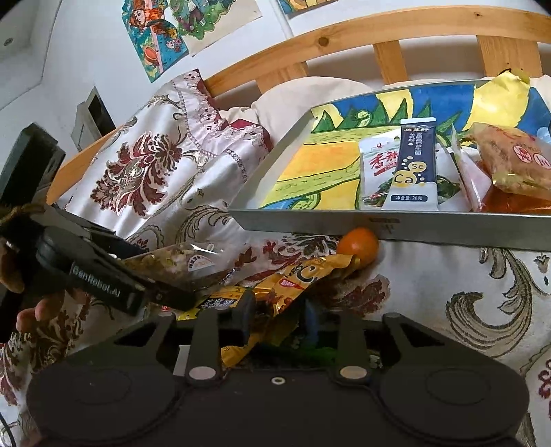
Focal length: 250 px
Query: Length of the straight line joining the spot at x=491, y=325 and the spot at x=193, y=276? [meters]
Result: 0.23 m
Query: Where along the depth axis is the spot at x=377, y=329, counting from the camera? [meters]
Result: 0.08 m
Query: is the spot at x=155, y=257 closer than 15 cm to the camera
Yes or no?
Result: no
